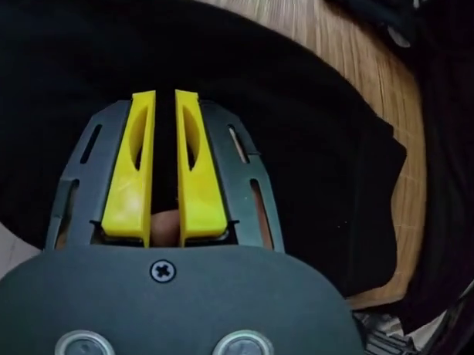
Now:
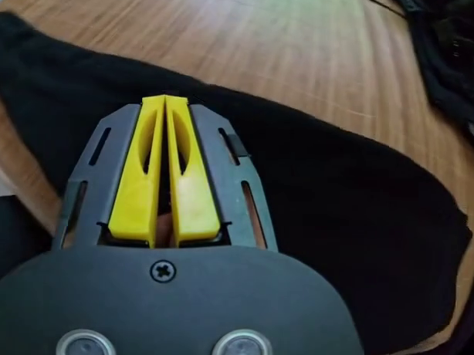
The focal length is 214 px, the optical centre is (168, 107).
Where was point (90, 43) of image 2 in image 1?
out of view
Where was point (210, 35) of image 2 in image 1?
out of view
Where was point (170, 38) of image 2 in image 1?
out of view
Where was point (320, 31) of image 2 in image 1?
out of view
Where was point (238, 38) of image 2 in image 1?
out of view
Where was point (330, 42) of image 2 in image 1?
out of view
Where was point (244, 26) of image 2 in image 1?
out of view
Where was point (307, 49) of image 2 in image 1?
out of view
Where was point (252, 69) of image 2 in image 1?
out of view
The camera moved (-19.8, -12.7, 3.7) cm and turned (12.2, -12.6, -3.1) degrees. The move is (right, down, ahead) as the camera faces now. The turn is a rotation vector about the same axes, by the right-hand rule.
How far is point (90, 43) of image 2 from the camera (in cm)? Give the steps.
Same point in image 1: out of view, so can't triangulate
Estimated depth: about 44.6 cm
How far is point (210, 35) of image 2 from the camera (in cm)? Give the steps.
Same point in image 1: out of view, so can't triangulate
Estimated depth: about 41.5 cm
